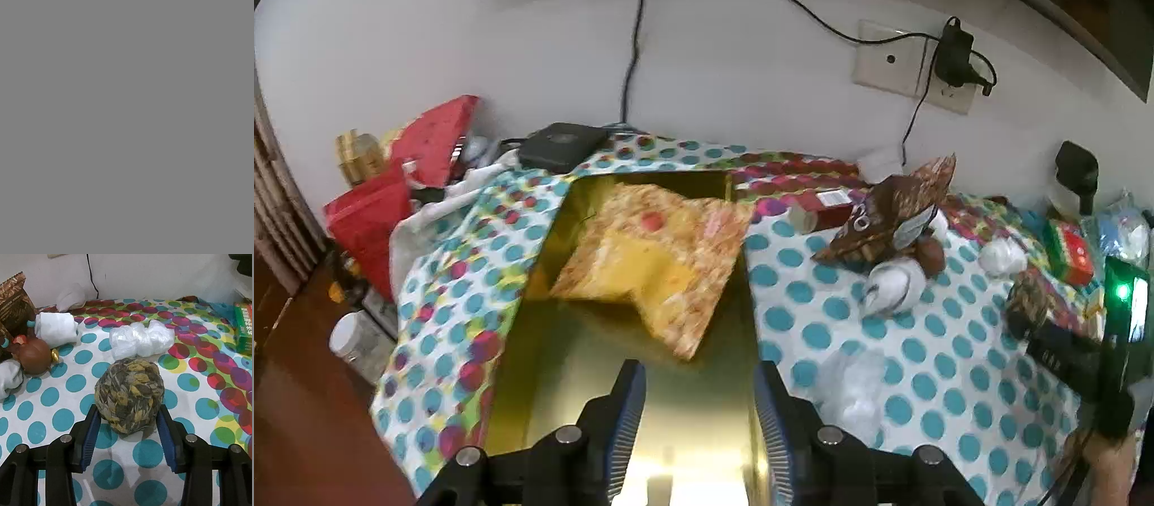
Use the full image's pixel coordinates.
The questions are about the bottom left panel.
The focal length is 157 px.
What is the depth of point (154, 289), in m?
0.28
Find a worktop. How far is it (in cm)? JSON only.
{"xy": [67, 419], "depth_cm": 13.4}
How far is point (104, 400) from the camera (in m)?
0.09
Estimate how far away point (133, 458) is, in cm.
10.8
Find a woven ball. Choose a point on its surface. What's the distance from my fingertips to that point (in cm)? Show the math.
Where the fingertips would meet: at (130, 410), depth ~ 12.9 cm
Woven ball: at (129, 395), depth ~ 8.9 cm
Ahead = object depth - fingertip depth = 8.9 - 12.9 = -4.0 cm
Right of the fingertips ~ -0.1 cm
Down from the fingertips ~ -2.0 cm
Distance = sqrt(ahead**2 + right**2 + down**2) = sqrt((-4.0)**2 + (-0.1)**2 + (-2.0)**2) = 4.5 cm
